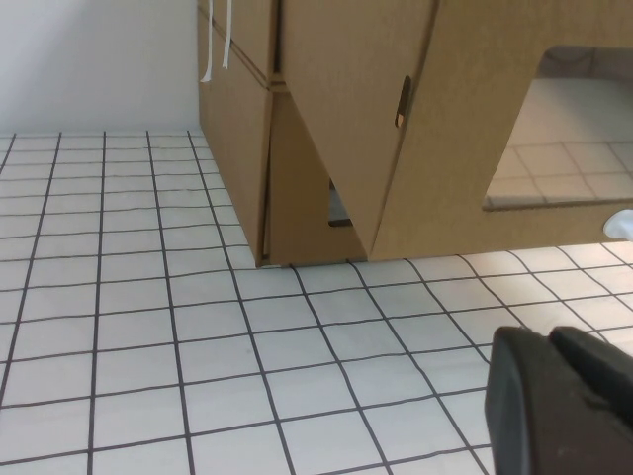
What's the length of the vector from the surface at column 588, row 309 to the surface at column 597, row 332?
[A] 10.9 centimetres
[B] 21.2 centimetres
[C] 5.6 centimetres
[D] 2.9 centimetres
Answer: [D]
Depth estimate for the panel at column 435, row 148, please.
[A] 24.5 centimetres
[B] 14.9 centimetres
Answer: [A]
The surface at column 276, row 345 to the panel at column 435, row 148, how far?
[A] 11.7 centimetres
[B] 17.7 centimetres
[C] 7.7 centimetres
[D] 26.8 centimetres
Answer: [B]
